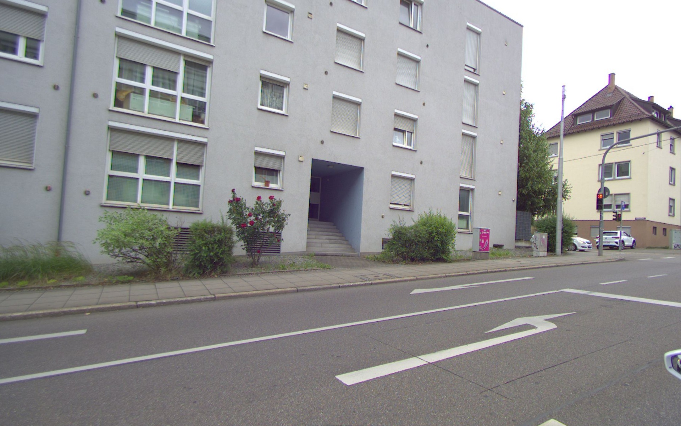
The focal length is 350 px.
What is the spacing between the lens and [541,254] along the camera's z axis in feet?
53.7

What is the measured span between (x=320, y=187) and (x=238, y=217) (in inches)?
294

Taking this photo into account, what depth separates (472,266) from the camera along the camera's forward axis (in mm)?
11937

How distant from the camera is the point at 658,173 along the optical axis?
1292 inches

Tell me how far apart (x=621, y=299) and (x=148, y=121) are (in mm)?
12981

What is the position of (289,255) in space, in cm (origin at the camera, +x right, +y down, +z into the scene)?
(-196, 138, 1276)

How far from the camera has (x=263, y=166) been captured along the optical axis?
14738 millimetres

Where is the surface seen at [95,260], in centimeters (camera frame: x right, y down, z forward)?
(-722, 125, 1019)

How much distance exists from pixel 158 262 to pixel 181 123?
15.6 ft

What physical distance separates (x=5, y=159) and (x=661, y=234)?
46030mm

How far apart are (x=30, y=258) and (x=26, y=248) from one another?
255 mm

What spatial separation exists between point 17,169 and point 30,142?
811 millimetres

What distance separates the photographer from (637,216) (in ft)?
103

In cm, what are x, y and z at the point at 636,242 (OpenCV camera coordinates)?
(2620, 229, 3121)

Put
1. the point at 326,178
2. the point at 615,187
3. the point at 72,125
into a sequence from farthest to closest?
the point at 615,187 > the point at 326,178 > the point at 72,125

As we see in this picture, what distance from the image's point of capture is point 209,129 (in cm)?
1178

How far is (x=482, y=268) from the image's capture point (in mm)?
11759

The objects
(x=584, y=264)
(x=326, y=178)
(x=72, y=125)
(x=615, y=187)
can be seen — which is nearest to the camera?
(x=72, y=125)

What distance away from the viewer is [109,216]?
409 inches

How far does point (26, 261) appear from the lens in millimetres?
7871

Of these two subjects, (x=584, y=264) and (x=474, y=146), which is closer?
(x=584, y=264)

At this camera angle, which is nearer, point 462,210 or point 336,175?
point 336,175

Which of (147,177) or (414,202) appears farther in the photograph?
(414,202)
